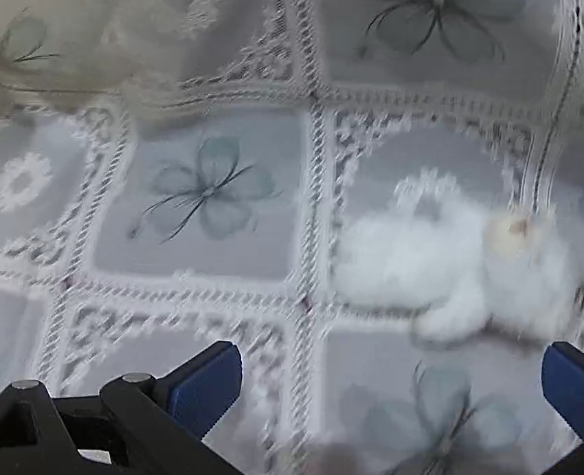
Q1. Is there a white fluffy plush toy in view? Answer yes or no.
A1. Yes.

